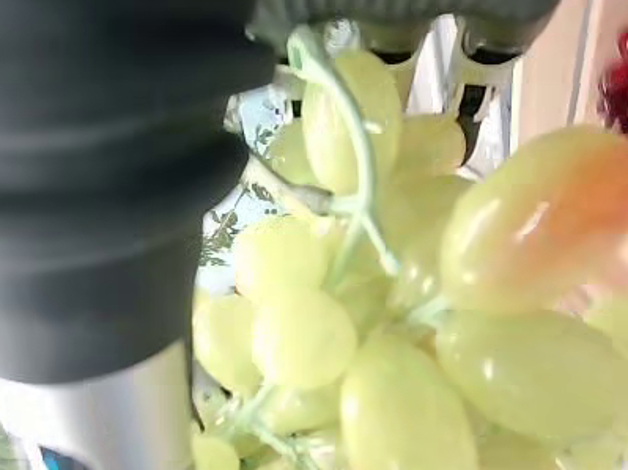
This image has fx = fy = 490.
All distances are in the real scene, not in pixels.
How far are pixel x=246, y=249 and pixel x=301, y=85 from each other? Round it.
=> 4 centimeters
From pixel x=350, y=345, how far is pixel x=493, y=38? Round it.
=> 7 centimeters
Is pixel x=350, y=345 further away from the camera than pixel x=208, y=10? Return a boolean.
=> True
i need the depth for pixel x=493, y=38
Round it.
=> 11 centimeters
delta depth pixel x=246, y=249 vs pixel x=460, y=296? Round it.
=> 2 centimeters
